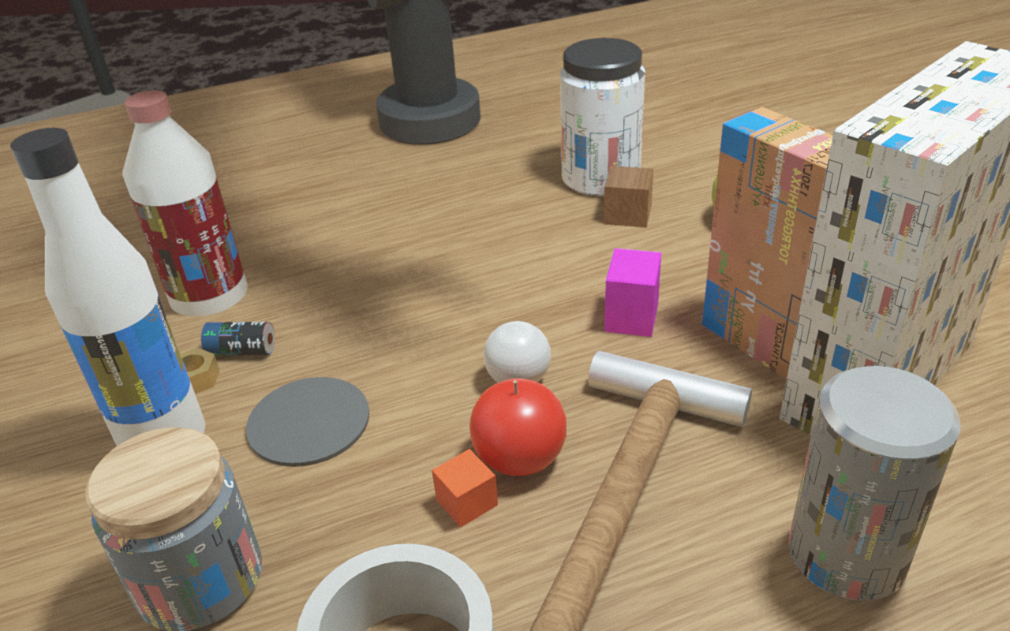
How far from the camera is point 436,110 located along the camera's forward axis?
95.3 centimetres

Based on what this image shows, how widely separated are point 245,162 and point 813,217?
634 millimetres

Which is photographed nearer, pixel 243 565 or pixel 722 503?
pixel 243 565

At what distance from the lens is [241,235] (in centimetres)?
83.5

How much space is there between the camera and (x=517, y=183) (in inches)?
34.86

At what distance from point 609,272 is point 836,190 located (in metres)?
0.21

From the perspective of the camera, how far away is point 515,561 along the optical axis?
1.712 ft

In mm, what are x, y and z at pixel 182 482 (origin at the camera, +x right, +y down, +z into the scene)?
(-168, 87, 457)

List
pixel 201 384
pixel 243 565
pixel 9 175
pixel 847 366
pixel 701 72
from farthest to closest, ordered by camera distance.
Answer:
pixel 701 72, pixel 9 175, pixel 201 384, pixel 847 366, pixel 243 565

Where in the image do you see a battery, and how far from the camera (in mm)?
(238, 337), 674 mm

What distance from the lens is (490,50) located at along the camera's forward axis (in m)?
1.18

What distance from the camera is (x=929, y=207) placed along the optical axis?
451 millimetres

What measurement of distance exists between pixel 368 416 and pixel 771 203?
1.030 feet

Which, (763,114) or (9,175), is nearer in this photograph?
(763,114)

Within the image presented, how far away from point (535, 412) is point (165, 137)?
13.98 inches

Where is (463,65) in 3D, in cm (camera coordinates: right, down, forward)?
(-5.4, -32.6, 114.1)

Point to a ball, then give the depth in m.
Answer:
(517, 352), 0.610 m

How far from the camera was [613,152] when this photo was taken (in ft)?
2.69

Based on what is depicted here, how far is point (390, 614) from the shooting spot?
49.5cm
